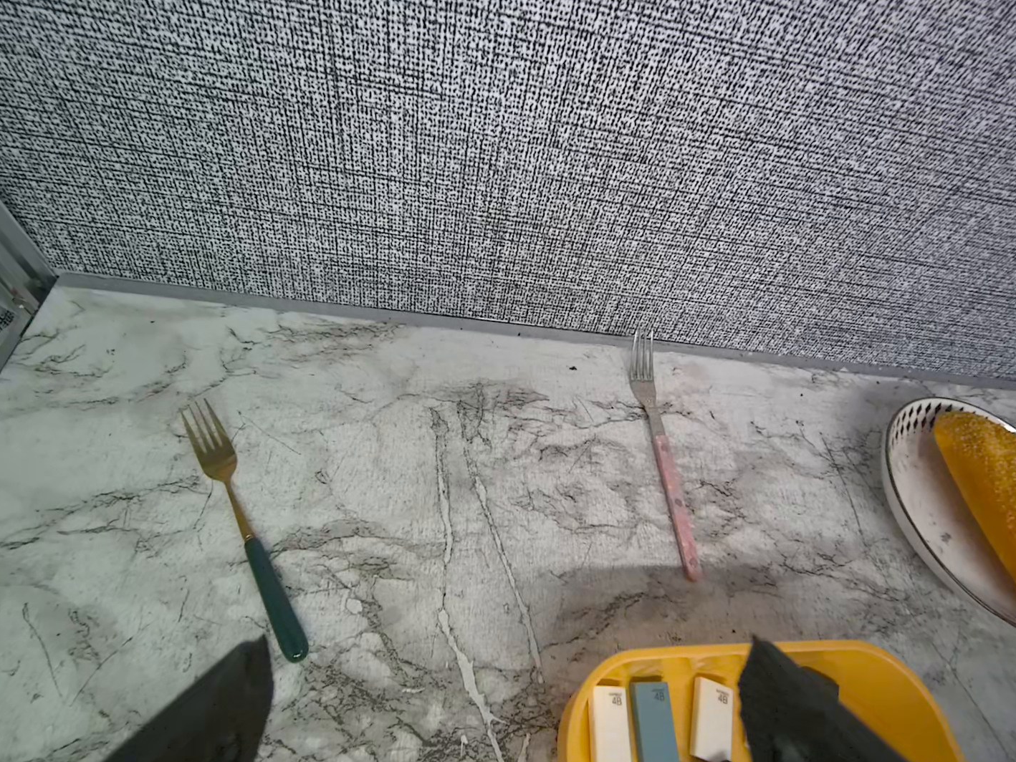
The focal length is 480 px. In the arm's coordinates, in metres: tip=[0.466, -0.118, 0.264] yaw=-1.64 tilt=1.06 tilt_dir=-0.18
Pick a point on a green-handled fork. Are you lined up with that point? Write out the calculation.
Green-handled fork: at (246, 542)
Where the gripper would land, going straight down: (421, 705)
Error right in the image ~ -0.126 m
Error up in the image ~ 0.087 m
Image right, in the arm's axes = (cos(yaw), sin(yaw)) = (cos(-1.64), sin(-1.64)) = (-0.069, -0.998)
Image up, in the arm's axes = (-sin(yaw), cos(yaw)) = (0.998, -0.069)
Move = error right * image right + error up * image up = -0.126 * (-0.069, -0.998) + 0.087 * (0.998, -0.069) = (0.096, 0.120) m
New position = tip + move = (0.466, -0.118) + (0.096, 0.120) = (0.562, 0.002) m
Distance to move = sqrt(0.096**2 + 0.120**2) = 0.154 m
Lined up (within 0.02 m)? 0.154 >= 0.02, so no
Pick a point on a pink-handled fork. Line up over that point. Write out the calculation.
Pink-handled fork: at (675, 503)
Where the gripper would land, going straight down: (421, 705)
Error right in the image ~ 0.195 m
Error up in the image ~ 0.132 m
Image right, in the arm's axes = (cos(yaw), sin(yaw)) = (cos(-1.64), sin(-1.64)) = (-0.069, -0.998)
Image up, in the arm's axes = (-sin(yaw), cos(yaw)) = (0.998, -0.069)
Move = error right * image right + error up * image up = 0.195 * (-0.069, -0.998) + 0.132 * (0.998, -0.069) = (0.118, -0.204) m
New position = tip + move = (0.466, -0.118) + (0.118, -0.204) = (0.584, -0.322) m
Distance to move = sqrt(0.118**2 + (-0.204)**2) = 0.236 m
Lined up already (within 0.02 m)? 0.236 >= 0.02, so no
